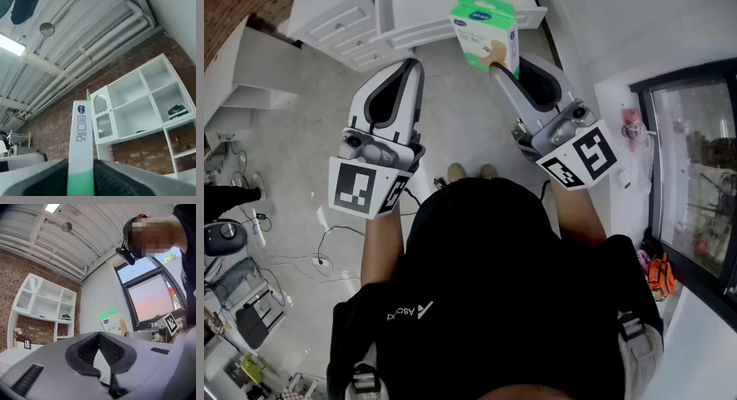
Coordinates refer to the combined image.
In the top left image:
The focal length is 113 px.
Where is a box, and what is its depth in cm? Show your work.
Pixel: (80, 151)
Edge pixels: (69, 151), (93, 151)
Size in the image = 93 - 69 = 24 px
True size: about 2.4 cm
Distance from the camera = focal length * true size / size in the image = 113 * 2.4 / 24 = 11.3 cm
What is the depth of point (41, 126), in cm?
303.1
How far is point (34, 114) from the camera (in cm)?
351.9
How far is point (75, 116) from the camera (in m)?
0.126
